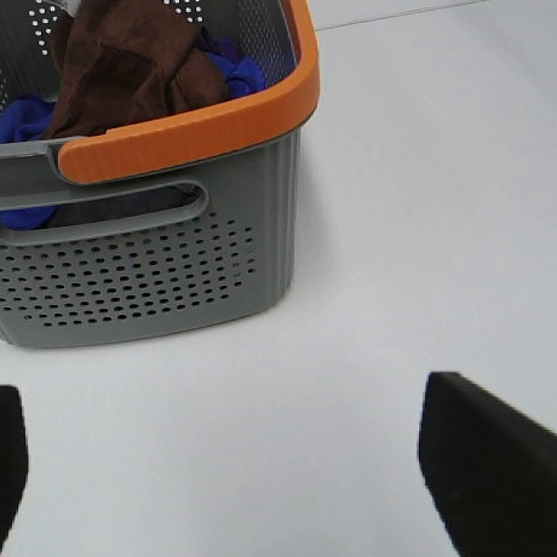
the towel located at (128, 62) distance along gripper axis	40.9 cm
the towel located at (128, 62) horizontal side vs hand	left
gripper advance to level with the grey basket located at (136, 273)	24.7 cm
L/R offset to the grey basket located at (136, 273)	left 4.7 cm
